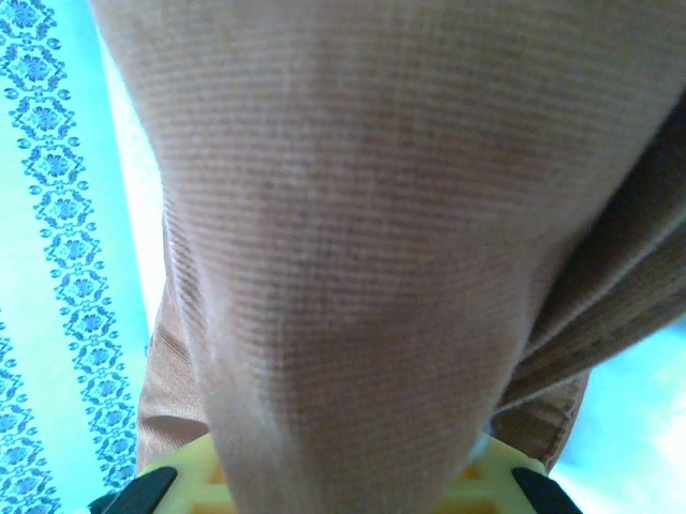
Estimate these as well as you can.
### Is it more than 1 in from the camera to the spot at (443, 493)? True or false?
true

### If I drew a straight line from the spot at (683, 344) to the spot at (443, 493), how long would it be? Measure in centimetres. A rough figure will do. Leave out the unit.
7

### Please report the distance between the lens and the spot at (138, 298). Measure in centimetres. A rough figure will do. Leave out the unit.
68

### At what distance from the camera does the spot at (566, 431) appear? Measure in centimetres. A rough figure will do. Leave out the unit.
11

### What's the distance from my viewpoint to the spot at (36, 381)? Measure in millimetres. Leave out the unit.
618

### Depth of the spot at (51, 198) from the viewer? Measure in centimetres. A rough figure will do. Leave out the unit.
57

